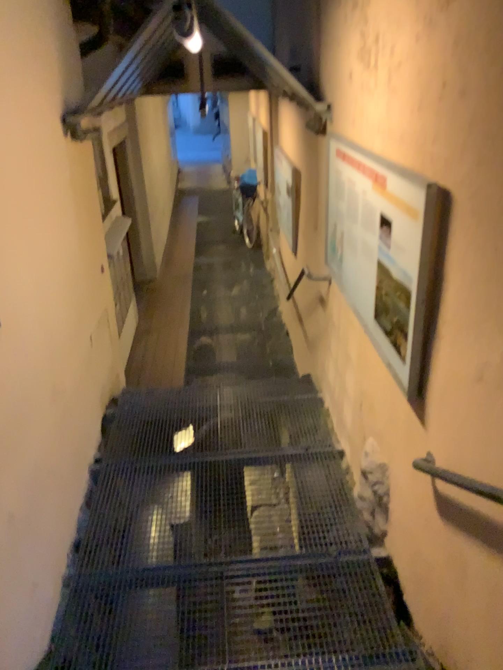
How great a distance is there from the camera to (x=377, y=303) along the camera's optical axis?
2.74 m

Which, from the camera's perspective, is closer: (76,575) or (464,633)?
(464,633)

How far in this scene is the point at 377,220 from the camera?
261cm

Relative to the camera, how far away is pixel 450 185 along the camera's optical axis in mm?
1842

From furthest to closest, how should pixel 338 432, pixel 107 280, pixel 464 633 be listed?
pixel 107 280 → pixel 338 432 → pixel 464 633

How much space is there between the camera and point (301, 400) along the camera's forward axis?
433cm

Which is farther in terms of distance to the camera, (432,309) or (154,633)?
(154,633)

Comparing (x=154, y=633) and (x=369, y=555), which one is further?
(x=369, y=555)

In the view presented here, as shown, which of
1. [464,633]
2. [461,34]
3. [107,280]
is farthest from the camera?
[107,280]

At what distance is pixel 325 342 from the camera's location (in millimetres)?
4246

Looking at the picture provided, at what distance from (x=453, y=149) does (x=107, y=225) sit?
3582 mm

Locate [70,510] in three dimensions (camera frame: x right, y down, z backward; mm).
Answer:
(-1060, 1080, -3254)

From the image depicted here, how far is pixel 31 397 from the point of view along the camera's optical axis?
2.82 metres

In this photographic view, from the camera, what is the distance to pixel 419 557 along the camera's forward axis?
7.82ft

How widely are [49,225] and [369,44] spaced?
1.98 metres

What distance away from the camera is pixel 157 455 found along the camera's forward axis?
381cm

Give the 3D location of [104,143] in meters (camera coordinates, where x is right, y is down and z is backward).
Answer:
(-1.19, -1.50, -4.50)

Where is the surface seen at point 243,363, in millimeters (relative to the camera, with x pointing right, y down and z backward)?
(-61, 325, -4961)

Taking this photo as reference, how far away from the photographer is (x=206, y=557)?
118 inches

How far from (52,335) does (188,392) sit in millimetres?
1595

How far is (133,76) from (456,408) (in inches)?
131

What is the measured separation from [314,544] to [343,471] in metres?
0.70

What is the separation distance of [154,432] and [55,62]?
254 centimetres
